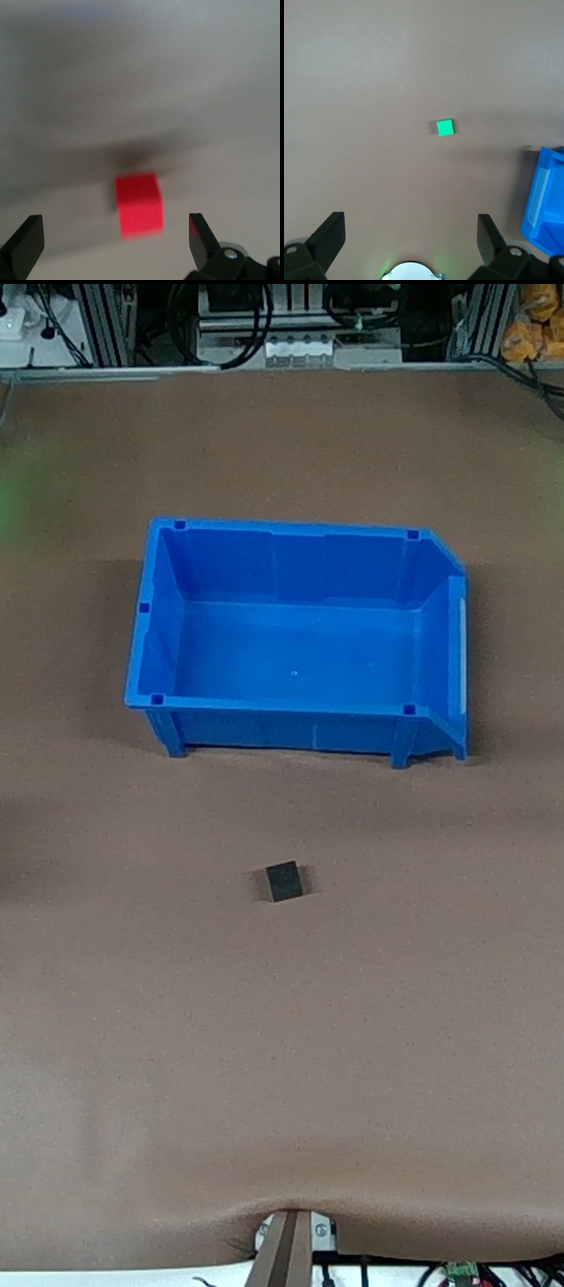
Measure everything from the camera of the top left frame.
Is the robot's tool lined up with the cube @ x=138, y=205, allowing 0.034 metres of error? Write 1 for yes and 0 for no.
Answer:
1
